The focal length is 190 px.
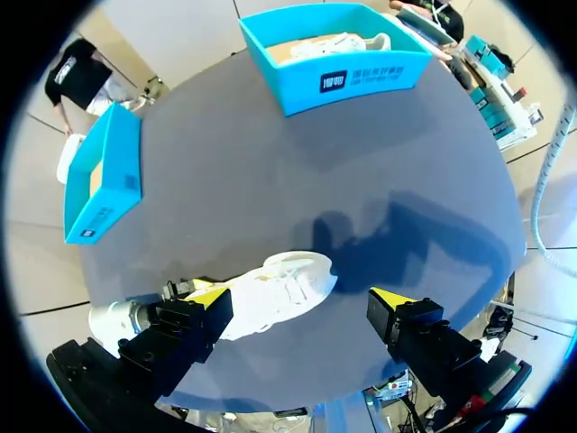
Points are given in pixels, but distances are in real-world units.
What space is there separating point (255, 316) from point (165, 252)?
269mm

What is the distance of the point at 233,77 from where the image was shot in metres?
0.38

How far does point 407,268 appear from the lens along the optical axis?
323 millimetres

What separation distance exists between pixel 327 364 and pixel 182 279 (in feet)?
1.17

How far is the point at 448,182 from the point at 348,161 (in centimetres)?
25.0

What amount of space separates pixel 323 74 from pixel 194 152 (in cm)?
31.5

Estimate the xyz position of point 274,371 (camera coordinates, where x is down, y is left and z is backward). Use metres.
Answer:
(0.322, 0.057, -0.314)

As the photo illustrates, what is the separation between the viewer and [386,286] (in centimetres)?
32.2

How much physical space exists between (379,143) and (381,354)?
447mm

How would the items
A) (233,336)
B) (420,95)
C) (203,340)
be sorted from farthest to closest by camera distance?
(420,95), (233,336), (203,340)

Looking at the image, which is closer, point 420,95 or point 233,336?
point 233,336

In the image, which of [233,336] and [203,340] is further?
[233,336]

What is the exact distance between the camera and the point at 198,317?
69mm

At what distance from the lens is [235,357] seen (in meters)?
0.32

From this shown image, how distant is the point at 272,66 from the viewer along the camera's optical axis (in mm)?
218

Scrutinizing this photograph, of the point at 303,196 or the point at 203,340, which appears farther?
the point at 303,196

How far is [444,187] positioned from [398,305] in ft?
1.30

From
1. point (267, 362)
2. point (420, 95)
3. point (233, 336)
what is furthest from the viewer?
point (420, 95)

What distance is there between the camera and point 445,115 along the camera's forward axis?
1.136 feet

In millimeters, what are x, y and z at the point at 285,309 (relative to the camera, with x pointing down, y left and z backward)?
(132, 23, -263)

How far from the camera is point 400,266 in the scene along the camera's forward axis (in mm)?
324

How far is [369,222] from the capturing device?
334 millimetres

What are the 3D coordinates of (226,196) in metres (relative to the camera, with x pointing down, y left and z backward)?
(-0.050, 0.144, -0.347)
